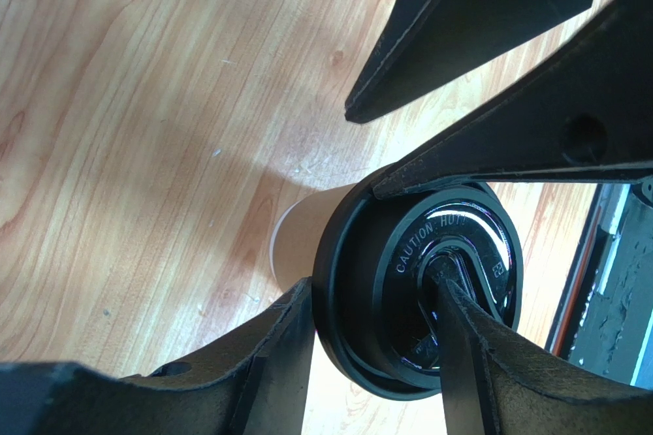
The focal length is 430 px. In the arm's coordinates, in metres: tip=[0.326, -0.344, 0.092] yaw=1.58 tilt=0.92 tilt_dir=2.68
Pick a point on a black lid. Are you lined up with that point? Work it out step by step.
Black lid: pixel (414, 284)
Where the gripper would land if it went straight down: (375, 293)
Error right in the image ≈ 0.004 m
Error up in the image ≈ 0.006 m
Image right, in the arm's axes = (cos(yaw), sin(yaw)) = (cos(1.58), sin(1.58)) = (-0.009, 1.000)
Image up, in the arm's axes = (-sin(yaw), cos(yaw)) = (-1.000, -0.009)
Move = error right · image right + error up · image up = 0.004 · (-0.009, 1.000) + 0.006 · (-1.000, -0.009) = (-0.006, 0.004) m
Target = tip + move = (0.326, -0.344) + (-0.006, 0.004) = (0.320, -0.340) m
Distance to move = √((-0.006)² + 0.004²) = 0.007 m
Lined up (within 0.02 m)? 0.007 < 0.02, so yes
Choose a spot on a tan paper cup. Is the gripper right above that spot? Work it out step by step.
Tan paper cup: pixel (299, 238)
Where the gripper would land if it went straight down: (375, 293)
Error right in the image ≈ -0.011 m
Error up in the image ≈ 0.016 m
Image right, in the arm's axes = (cos(yaw), sin(yaw)) = (cos(1.58), sin(1.58)) = (-0.009, 1.000)
Image up, in the arm's axes = (-sin(yaw), cos(yaw)) = (-1.000, -0.009)
Move = error right · image right + error up · image up = -0.011 · (-0.009, 1.000) + 0.016 · (-1.000, -0.009) = (-0.016, -0.011) m
Target = tip + move = (0.326, -0.344) + (-0.016, -0.011) = (0.310, -0.355) m
Distance to move = √((-0.016)² + (-0.011)²) = 0.019 m
Lined up (within 0.02 m)? 0.019 < 0.02, so yes
